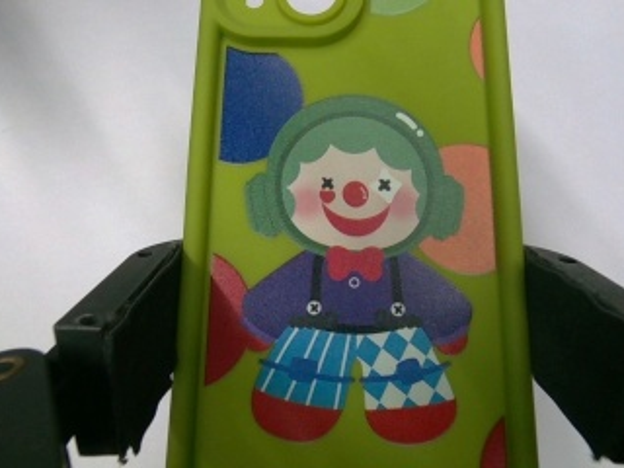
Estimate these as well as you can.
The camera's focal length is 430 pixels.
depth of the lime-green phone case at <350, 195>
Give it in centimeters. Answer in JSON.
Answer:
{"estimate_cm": 8}
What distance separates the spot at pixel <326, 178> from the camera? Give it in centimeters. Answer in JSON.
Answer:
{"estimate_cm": 8}
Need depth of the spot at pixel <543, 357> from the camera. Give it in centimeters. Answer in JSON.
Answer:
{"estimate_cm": 8}
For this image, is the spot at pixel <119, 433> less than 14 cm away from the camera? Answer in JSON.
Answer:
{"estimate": true}
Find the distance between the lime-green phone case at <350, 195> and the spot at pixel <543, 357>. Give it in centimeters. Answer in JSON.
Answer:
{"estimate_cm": 5}
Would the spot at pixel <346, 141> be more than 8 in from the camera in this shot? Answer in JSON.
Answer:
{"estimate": false}
